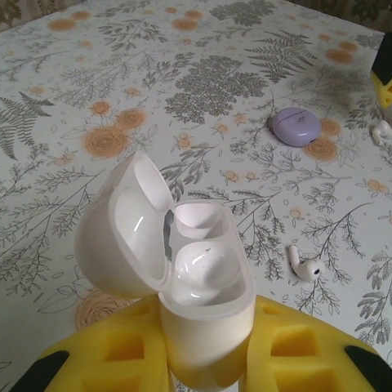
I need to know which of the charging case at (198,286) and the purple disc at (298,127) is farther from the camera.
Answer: purple disc
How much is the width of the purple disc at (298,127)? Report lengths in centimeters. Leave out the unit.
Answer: 4.8
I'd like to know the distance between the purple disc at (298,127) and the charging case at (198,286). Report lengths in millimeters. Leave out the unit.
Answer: 285
